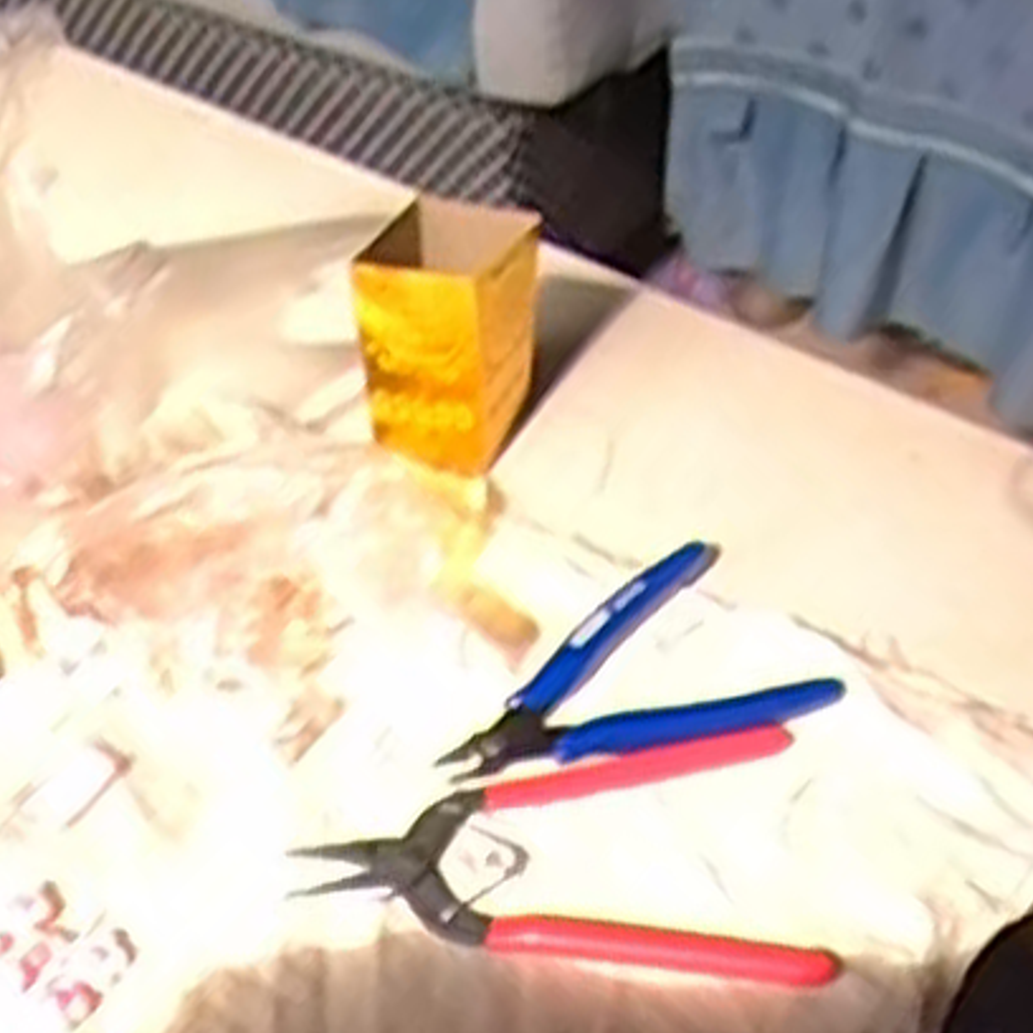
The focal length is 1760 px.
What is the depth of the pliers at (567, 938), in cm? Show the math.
Opposite edges: (292, 854), (737, 766)
True span across the view ≈ 12.8 cm
Apparent span = √((737 - 292)² + (854 - 766)²) = 454 px
Depth = focal length · true span / apparent span = 1760 · 12.8 / 454 = 49.6 cm
